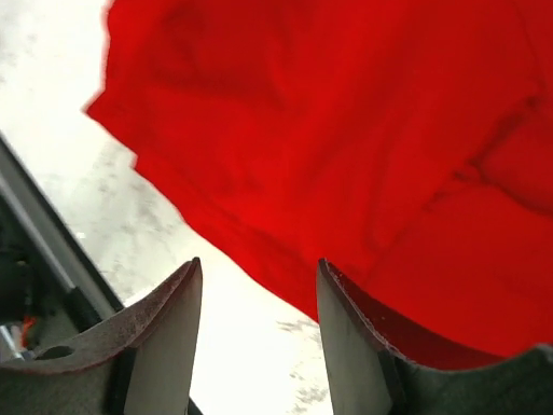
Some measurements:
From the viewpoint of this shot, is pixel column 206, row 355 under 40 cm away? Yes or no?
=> yes
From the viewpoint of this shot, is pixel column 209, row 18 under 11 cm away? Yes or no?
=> no
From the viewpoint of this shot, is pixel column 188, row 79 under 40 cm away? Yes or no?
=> yes
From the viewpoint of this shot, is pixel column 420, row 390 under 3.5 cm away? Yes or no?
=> no
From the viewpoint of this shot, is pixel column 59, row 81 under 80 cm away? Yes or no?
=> yes
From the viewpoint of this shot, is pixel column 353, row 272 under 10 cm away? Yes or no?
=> no
